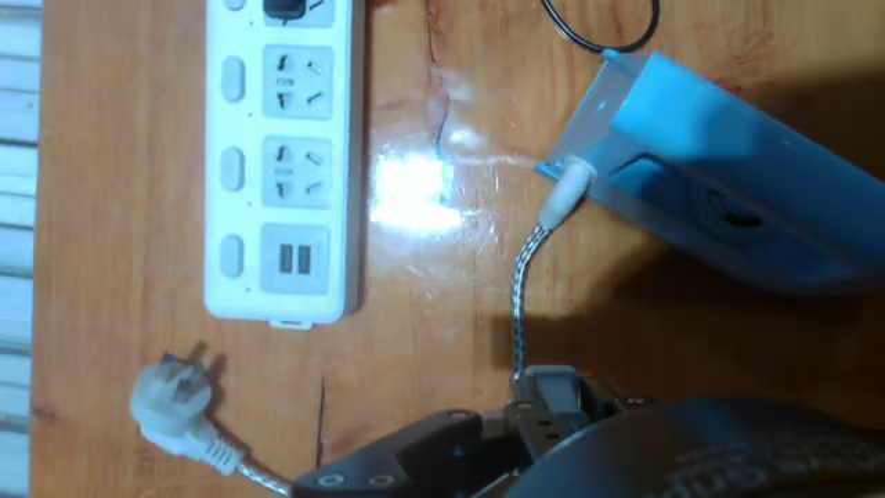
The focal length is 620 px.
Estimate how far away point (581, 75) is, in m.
0.313
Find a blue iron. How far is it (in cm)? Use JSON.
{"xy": [733, 180], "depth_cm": 22.8}
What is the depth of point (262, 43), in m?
0.292
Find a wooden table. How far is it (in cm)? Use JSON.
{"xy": [415, 346], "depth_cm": 33.4}
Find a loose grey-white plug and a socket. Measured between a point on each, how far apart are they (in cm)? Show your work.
Loose grey-white plug: pixel (173, 394), depth ≈ 31.7 cm
Socket: pixel (284, 166), depth ≈ 29.8 cm
Gap across the image ≈ 12.8 cm
Depth gap = 31.7 - 29.8 = 1.9 cm
Total distance = √(gap across the image² + depth gap²) = √(12.8² + 1.9²) = 12.9 cm
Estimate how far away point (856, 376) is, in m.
0.317
